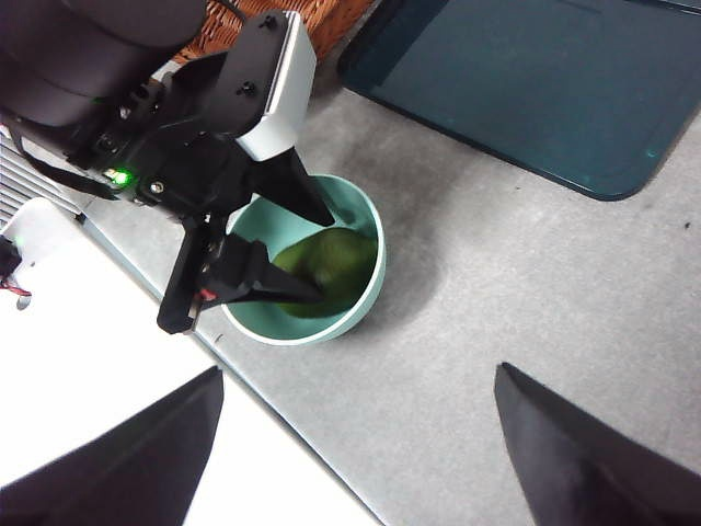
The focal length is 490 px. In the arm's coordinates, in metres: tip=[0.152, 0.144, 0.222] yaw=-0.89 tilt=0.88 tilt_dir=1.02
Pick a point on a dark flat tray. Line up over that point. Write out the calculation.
Dark flat tray: at (527, 89)
Where the gripper would land: (485, 447)
Offset right in the image: about 0.057 m
Offset up in the image: about 0.247 m
Image right, in the arm's axes = (cos(yaw), sin(yaw)) = (cos(-0.89), sin(-0.89)) = (0.629, -0.777)
Image up, in the arm's axes = (-sin(yaw), cos(yaw)) = (0.777, 0.629)
Move = offset right * image right + offset up * image up = 0.057 * (0.629, -0.777) + 0.247 * (0.777, 0.629) = (0.228, 0.111) m
Goal = tip + move = (0.152, 0.144) + (0.228, 0.111) = (0.380, 0.255) m
Length of the move = sqrt(0.228^2 + 0.111^2) = 0.254 m
Lined up before moving (within 0.02 m)? 0.254 >= 0.02, so no
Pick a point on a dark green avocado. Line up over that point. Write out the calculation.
Dark green avocado: at (331, 266)
Where the gripper would land: (485, 447)
Offset right in the image: about -0.076 m
Offset up in the image: about 0.104 m
Image right, in the arm's axes = (cos(yaw), sin(yaw)) = (cos(-0.89), sin(-0.89)) = (0.629, -0.777)
Image up, in the arm's axes = (-sin(yaw), cos(yaw)) = (0.777, 0.629)
Move = offset right * image right + offset up * image up = -0.076 * (0.629, -0.777) + 0.104 * (0.777, 0.629) = (0.033, 0.124) m
Goal = tip + move = (0.152, 0.144) + (0.033, 0.124) = (0.185, 0.268) m
Length of the move = sqrt(0.033^2 + 0.124^2) = 0.128 m
Lined up before moving (within 0.02 m)? 0.128 >= 0.02, so no
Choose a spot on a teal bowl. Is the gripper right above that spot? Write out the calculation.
Teal bowl: at (369, 294)
Where the gripper would land: (485, 447)
Offset right in the image: about -0.051 m
Offset up in the image: about 0.083 m
Image right, in the arm's axes = (cos(yaw), sin(yaw)) = (cos(-0.89), sin(-0.89)) = (0.629, -0.777)
Image up, in the arm's axes = (-sin(yaw), cos(yaw)) = (0.777, 0.629)
Move = offset right * image right + offset up * image up = -0.051 * (0.629, -0.777) + 0.083 * (0.777, 0.629) = (0.032, 0.092) m
Goal = tip + move = (0.152, 0.144) + (0.032, 0.092) = (0.184, 0.236) m
Length of the move = sqrt(0.032^2 + 0.092^2) = 0.097 m
Lined up (within 0.02 m)? 0.097 >= 0.02, so no
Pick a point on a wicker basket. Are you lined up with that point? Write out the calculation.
Wicker basket: at (329, 19)
Where the gripper would land: (485, 447)
Offset right in the image: about -0.087 m
Offset up in the image: about 0.336 m
Image right, in the arm's axes = (cos(yaw), sin(yaw)) = (cos(-0.89), sin(-0.89)) = (0.629, -0.777)
Image up, in the arm's axes = (-sin(yaw), cos(yaw)) = (0.777, 0.629)
Move = offset right * image right + offset up * image up = -0.087 * (0.629, -0.777) + 0.336 * (0.777, 0.629) = (0.206, 0.279) m
Goal = tip + move = (0.152, 0.144) + (0.206, 0.279) = (0.358, 0.423) m
Length of the move = sqrt(0.206^2 + 0.279^2) = 0.347 m
Lined up (within 0.02 m)? 0.347 >= 0.02, so no
